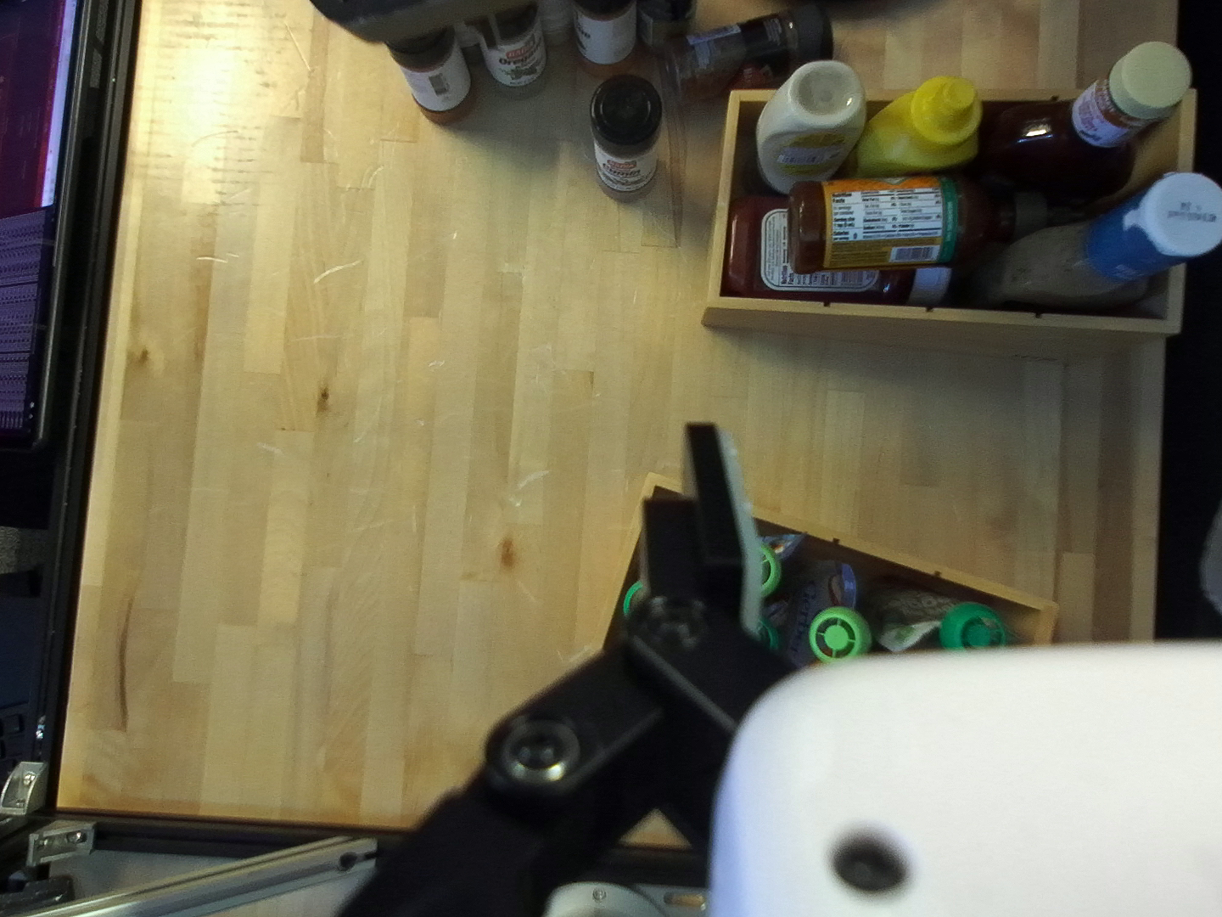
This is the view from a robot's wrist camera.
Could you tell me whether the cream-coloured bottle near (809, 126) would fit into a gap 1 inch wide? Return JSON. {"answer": false}
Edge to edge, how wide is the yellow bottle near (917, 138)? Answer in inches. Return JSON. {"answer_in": 1.8}
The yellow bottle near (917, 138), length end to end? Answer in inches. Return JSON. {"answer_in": 2.6}
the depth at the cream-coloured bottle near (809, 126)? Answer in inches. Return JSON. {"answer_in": 19.9}
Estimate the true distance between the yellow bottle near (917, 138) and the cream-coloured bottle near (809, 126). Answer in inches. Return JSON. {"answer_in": 2.5}
